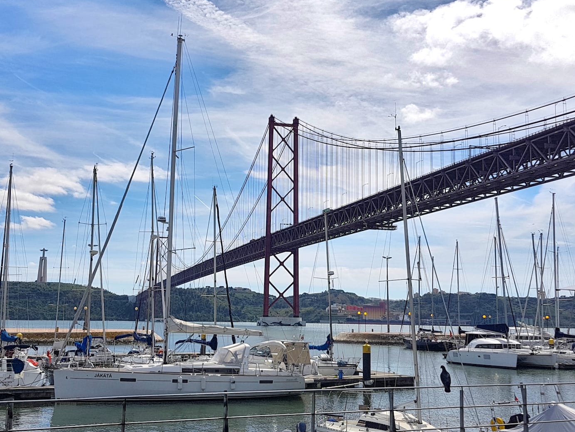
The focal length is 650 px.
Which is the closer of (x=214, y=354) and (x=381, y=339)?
(x=214, y=354)

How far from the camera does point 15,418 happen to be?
22448 mm

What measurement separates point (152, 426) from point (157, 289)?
33.1 feet

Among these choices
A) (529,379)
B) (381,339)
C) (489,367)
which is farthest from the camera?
(381,339)

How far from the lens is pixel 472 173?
45.2m

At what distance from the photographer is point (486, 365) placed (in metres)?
42.6

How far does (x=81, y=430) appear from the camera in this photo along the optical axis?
1980 centimetres

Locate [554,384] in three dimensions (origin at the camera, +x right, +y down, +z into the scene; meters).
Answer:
(3.50, 2.20, 8.45)

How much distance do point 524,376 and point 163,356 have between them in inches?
892

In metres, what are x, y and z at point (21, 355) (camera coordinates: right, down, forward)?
(-13.24, 6.94, 32.37)

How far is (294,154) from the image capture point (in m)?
75.7

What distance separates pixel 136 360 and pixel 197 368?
12.5ft

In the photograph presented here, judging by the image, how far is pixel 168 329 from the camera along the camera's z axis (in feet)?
83.7

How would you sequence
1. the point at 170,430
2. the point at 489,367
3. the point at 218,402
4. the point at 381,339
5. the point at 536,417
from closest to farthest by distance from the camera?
the point at 536,417, the point at 170,430, the point at 218,402, the point at 489,367, the point at 381,339

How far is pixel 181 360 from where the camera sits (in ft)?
85.6

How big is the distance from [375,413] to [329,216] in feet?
138

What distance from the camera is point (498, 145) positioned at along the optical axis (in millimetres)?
43919

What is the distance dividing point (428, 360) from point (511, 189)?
44.5ft

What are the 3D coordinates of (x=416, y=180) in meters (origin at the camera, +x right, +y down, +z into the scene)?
(9.88, -2.67, 49.60)

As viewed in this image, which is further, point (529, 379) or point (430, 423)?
point (529, 379)

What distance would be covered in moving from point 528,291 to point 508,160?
15.0 m

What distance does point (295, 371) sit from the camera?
25.9m
